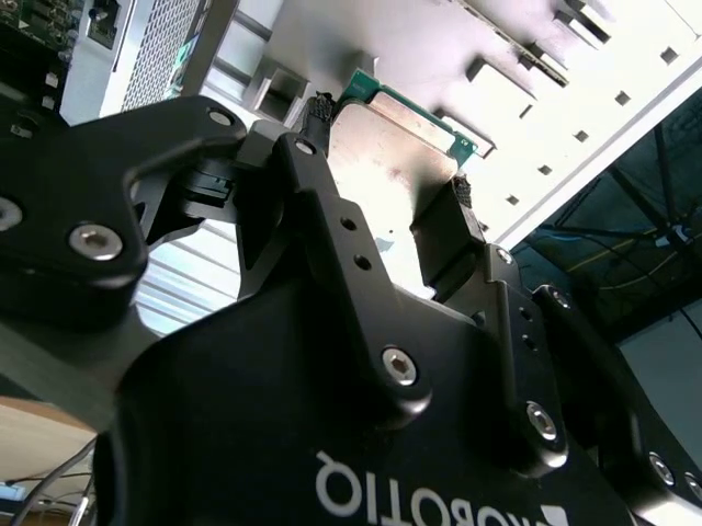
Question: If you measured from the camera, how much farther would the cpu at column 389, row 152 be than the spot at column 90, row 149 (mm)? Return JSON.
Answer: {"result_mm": 73}

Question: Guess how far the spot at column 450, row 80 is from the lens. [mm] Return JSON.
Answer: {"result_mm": 342}

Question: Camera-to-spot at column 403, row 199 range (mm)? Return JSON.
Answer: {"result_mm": 157}

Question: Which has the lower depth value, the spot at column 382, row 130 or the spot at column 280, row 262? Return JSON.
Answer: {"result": "spot at column 280, row 262"}

